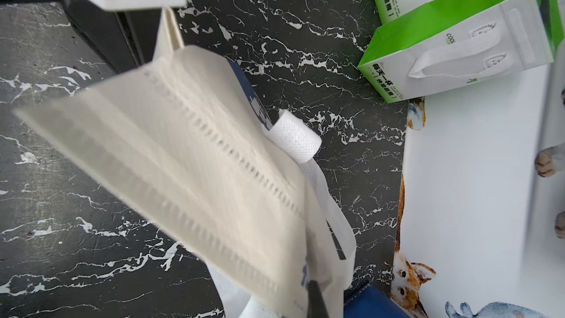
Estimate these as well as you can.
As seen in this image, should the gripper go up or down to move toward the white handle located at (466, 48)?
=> up
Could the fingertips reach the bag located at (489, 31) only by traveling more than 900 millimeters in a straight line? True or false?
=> false
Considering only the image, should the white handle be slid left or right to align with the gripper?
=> left
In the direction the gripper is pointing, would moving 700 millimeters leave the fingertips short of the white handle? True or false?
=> false
